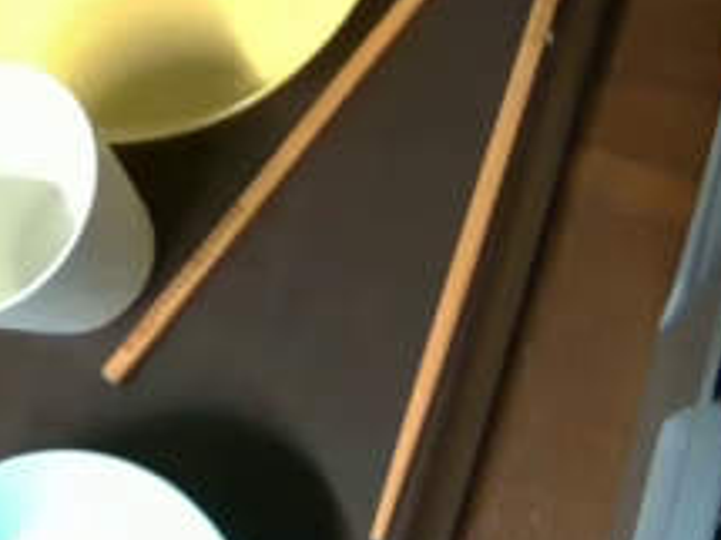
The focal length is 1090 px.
Please tell me the depth of the spot at (132,501) as seen from the camera. Use inches. Leave out the unit. -> 12.3
I'd like the distance from the camera to the spot at (451,347). Use inches. Leave out the unit. -> 13.5
depth of the spot at (129,534)
Use inches. Leave out the unit. -> 12.9
